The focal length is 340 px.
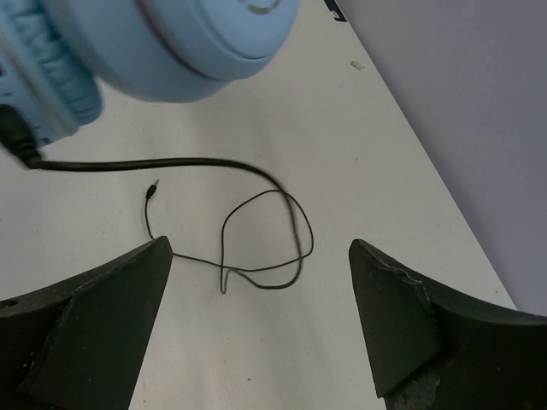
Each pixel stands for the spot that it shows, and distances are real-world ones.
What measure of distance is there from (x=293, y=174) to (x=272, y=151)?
50mm

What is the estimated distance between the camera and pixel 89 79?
0.316 feet

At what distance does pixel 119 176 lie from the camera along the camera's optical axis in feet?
1.380

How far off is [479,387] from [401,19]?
750 millimetres

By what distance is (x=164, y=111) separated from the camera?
49.3 centimetres

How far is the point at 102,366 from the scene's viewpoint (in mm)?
92

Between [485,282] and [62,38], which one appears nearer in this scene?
[62,38]

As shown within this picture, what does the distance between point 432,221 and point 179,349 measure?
43.3 cm

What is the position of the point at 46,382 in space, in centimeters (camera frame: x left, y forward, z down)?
(4.8, 7.0, 3.6)

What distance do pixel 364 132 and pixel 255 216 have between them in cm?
28.6

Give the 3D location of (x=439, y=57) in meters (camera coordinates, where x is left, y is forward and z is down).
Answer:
(-0.295, 0.589, -0.271)

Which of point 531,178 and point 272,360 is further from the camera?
point 531,178

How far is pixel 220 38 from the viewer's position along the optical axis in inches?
3.52

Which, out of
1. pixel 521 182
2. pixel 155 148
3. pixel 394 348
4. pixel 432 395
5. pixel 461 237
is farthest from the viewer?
pixel 461 237

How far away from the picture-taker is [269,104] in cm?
56.8

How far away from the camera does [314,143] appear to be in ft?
1.821

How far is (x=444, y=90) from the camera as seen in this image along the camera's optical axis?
1.936ft

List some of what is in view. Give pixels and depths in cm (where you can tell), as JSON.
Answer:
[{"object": "cord", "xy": [297, 233]}, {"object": "blue cup", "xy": [161, 42], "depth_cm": 8.7}]
